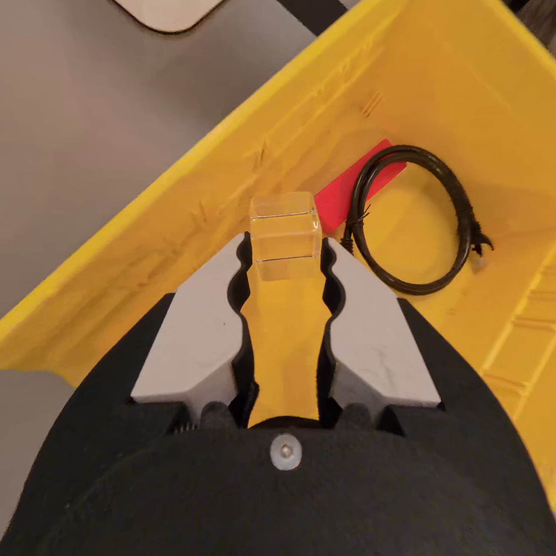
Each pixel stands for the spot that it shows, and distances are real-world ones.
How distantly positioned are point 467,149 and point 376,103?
0.081 metres

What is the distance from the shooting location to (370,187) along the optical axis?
0.208 m

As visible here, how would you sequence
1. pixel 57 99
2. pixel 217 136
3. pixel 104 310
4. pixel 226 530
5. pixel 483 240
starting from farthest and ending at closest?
pixel 483 240 > pixel 57 99 > pixel 104 310 > pixel 217 136 > pixel 226 530

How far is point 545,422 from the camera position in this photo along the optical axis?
0.447 feet

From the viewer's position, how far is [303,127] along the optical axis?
0.168m

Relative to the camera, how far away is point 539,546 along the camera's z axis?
4.3 cm

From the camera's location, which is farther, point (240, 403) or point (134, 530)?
point (240, 403)

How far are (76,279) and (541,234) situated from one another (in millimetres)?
306

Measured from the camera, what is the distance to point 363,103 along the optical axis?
0.729 feet

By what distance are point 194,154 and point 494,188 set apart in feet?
0.768

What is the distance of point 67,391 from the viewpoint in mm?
181

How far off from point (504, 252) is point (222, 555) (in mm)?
282

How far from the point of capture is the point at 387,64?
189 mm

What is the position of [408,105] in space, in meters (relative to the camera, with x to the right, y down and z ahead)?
(0.103, -0.136, 0.203)

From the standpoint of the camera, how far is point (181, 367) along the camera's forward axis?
0.071 metres

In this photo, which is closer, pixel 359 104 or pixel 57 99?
pixel 57 99

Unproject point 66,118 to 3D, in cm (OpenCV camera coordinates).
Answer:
(-14.9, -11.4, 19.1)

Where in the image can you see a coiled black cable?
(451, 188)
